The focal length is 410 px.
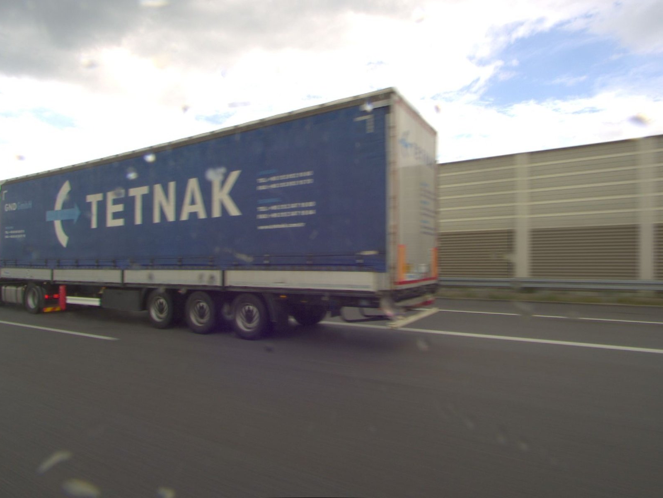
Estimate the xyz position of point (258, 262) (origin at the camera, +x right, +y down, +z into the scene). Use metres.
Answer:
(-1.37, 0.25, 7.52)

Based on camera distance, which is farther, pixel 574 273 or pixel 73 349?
pixel 574 273

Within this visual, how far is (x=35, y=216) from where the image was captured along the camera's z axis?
38.5 feet

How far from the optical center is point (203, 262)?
8272mm

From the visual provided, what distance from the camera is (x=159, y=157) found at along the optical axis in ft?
29.6

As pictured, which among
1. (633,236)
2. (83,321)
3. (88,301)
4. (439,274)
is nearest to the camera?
(439,274)

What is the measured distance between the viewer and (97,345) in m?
7.18

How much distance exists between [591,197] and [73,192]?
17773mm

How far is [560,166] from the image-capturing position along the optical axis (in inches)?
652

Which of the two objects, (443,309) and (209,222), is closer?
(443,309)

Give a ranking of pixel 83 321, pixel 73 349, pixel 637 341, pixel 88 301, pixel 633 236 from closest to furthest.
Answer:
pixel 73 349 < pixel 637 341 < pixel 88 301 < pixel 83 321 < pixel 633 236

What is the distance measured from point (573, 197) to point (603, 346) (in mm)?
10852

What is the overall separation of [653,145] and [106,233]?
18.2m

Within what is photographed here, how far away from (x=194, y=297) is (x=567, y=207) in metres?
14.8

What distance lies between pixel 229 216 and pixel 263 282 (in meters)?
1.47

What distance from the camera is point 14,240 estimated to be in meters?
12.3

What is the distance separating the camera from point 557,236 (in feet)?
54.1

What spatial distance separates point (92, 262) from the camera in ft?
33.6

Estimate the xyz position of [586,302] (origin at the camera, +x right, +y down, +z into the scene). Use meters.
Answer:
(8.80, 1.80, 14.48)

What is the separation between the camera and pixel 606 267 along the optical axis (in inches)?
618

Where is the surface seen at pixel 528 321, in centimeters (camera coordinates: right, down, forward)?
(478, 169, 1014)

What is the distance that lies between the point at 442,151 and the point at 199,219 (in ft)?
16.4

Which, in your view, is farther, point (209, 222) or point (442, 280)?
point (209, 222)
